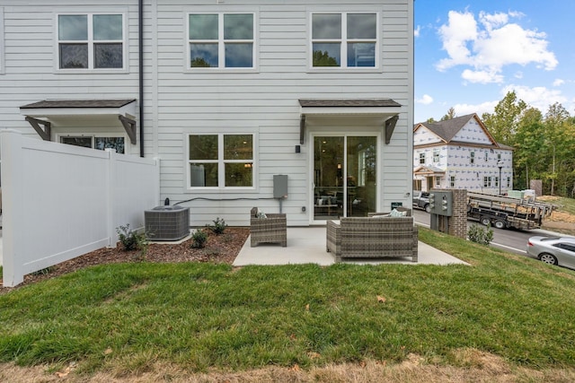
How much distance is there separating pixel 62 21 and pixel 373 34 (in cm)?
788

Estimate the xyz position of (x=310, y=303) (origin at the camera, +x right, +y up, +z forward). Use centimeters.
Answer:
(23, -113, 272)

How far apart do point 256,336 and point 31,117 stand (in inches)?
312

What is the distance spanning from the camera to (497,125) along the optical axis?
35719 millimetres

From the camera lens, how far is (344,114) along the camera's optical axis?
6.25m

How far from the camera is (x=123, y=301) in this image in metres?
2.74

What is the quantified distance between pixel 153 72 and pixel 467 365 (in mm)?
8093

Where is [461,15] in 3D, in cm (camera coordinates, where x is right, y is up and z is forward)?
(1005, 1018, 1566)

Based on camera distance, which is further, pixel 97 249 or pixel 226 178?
pixel 226 178

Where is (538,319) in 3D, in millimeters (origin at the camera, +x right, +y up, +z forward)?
(2250, -1151, 2428)

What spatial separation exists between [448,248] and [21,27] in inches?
440

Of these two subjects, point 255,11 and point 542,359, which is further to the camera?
point 255,11

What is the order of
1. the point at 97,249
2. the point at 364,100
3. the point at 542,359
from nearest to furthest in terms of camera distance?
the point at 542,359
the point at 97,249
the point at 364,100

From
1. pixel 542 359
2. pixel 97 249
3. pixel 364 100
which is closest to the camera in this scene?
pixel 542 359

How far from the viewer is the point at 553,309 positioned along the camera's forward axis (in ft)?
8.65

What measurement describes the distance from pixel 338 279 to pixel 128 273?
2.66 metres

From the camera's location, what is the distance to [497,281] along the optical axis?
334 cm

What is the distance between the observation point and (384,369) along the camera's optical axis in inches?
72.3

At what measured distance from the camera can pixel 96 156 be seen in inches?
182

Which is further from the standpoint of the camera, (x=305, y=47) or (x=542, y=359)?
(x=305, y=47)

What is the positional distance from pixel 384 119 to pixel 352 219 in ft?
12.6

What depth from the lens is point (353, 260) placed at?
4.29 meters

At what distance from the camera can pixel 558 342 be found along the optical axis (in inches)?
83.6
